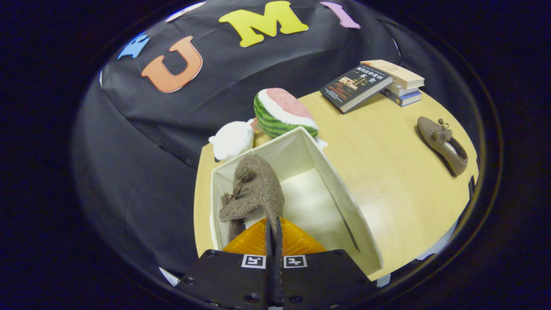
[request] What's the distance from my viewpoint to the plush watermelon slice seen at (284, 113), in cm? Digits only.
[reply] 34.1
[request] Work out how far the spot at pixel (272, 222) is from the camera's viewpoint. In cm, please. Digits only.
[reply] 12.1
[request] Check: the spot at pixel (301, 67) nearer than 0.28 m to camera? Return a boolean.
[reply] false
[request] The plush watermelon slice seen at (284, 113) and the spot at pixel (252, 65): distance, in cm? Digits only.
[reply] 41.5
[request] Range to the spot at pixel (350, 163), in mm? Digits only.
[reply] 316
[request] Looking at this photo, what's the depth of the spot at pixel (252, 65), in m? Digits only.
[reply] 0.494
